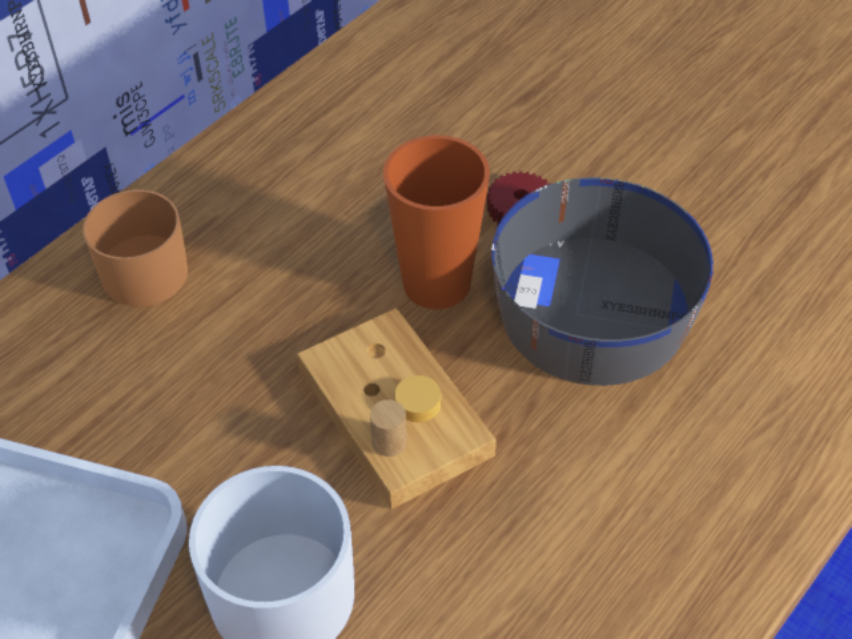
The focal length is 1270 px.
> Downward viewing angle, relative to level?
~51 degrees
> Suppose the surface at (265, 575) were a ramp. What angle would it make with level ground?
~0 degrees
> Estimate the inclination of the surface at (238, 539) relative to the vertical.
~2 degrees
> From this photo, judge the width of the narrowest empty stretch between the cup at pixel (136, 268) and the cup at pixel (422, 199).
~14.0 cm
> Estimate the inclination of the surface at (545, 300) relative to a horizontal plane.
~0 degrees
